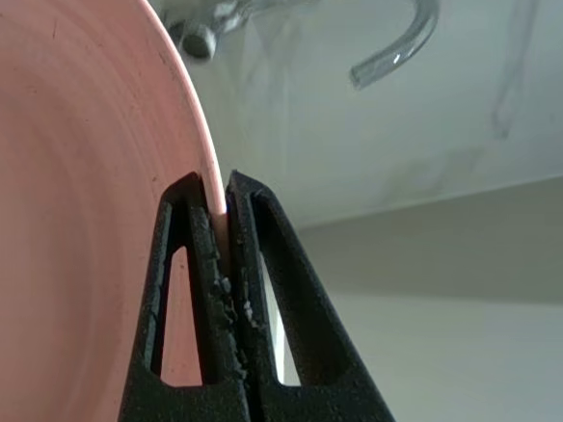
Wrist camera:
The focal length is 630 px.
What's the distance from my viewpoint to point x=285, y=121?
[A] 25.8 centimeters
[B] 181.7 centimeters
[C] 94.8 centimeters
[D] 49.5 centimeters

[C] 94.8 centimeters

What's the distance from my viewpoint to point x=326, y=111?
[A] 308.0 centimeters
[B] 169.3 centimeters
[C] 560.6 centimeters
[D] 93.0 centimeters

[D] 93.0 centimeters

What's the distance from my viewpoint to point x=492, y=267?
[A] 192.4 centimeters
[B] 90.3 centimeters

[B] 90.3 centimeters

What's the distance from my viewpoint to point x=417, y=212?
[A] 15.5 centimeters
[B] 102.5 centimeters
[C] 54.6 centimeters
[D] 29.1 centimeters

[B] 102.5 centimeters

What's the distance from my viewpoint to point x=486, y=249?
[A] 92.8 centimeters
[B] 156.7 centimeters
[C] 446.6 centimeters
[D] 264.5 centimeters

[A] 92.8 centimeters

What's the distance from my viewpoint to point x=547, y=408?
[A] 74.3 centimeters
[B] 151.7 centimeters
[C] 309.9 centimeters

[A] 74.3 centimeters

